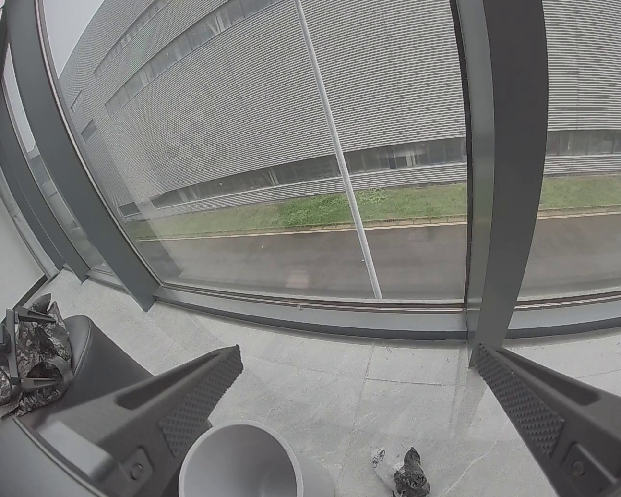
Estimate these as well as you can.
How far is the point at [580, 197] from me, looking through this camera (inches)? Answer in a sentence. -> I'd say 12.4 in.
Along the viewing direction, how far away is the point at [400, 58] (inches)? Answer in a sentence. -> It's 12.7 in away.
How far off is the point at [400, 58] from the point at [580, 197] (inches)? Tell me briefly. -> About 18.1 in apart.
